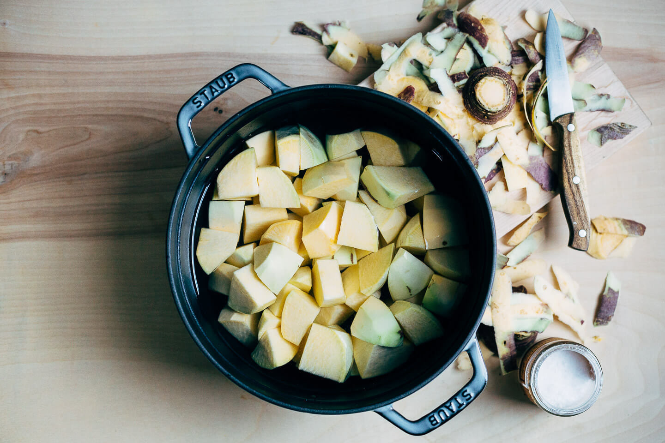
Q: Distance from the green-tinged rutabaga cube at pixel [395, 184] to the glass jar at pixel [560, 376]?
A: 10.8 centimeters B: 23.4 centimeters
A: B: 23.4 centimeters
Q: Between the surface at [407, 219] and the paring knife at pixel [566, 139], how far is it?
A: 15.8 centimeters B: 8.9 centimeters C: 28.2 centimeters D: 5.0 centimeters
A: A: 15.8 centimeters
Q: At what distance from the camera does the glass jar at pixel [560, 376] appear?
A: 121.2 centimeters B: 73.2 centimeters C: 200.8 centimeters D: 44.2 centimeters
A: D: 44.2 centimeters
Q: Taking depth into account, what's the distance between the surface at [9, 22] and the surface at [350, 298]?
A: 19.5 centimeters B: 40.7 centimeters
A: B: 40.7 centimeters
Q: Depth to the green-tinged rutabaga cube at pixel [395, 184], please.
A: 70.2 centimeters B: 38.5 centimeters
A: B: 38.5 centimeters
